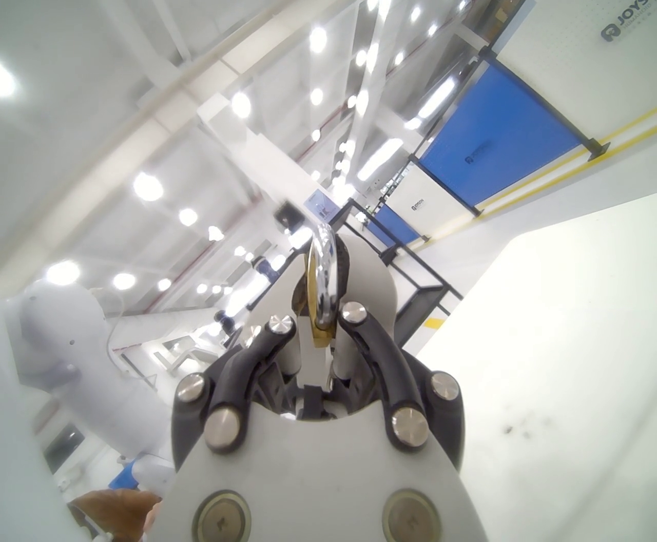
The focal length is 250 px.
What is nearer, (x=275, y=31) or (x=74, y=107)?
(x=74, y=107)

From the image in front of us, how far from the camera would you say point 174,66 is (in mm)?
2432

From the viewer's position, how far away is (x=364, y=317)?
87 millimetres

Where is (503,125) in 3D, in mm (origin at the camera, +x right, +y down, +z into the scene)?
(1534, -1135, 2003)

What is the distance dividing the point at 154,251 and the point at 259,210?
6.718ft

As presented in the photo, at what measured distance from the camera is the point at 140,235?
333.2cm

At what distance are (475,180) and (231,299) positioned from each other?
5.43 m

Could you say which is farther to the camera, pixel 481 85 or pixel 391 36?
pixel 391 36

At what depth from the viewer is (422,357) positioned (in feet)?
1.81

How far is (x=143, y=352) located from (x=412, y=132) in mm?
6728

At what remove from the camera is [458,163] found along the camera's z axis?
2.63 metres

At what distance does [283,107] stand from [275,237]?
282.0 centimetres

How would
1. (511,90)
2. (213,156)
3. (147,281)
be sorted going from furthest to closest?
(147,281) > (213,156) > (511,90)

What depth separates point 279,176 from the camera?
9.564 feet

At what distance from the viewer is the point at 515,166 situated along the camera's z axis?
86.57 inches

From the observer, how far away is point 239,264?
566.1 cm

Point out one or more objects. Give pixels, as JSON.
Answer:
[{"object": "lock", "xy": [321, 256]}]

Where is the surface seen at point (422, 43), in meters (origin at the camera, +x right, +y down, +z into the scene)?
(1.862, -4.037, 4.382)
